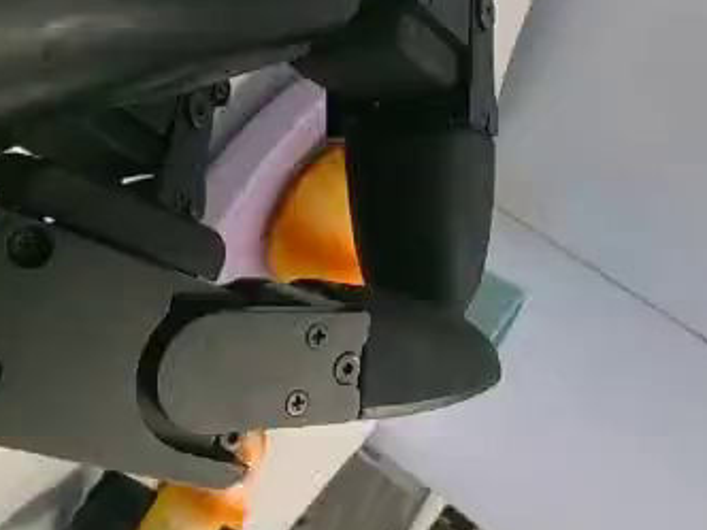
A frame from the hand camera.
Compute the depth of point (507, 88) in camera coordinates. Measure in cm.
About 69.1 centimeters

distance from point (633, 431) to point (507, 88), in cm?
About 33.3 centimeters

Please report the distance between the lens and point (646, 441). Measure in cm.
About 75.8 centimeters

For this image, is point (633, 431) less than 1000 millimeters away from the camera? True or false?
True

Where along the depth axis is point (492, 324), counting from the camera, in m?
About 0.629 meters

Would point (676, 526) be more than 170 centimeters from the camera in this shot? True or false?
False

